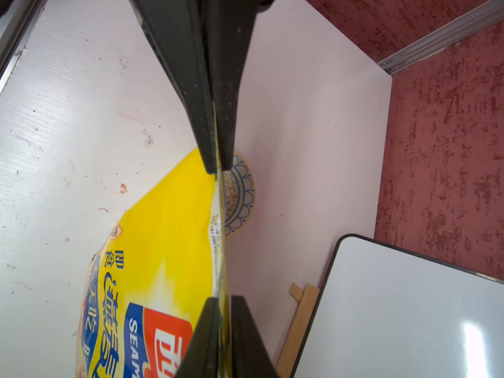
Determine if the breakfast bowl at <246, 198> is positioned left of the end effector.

No.

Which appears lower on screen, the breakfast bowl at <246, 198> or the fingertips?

The fingertips.

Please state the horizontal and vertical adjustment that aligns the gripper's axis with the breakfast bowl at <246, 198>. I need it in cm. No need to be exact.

Right by 3 cm and down by 7 cm.

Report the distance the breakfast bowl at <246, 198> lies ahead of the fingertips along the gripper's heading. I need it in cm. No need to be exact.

Approx. 22 cm.

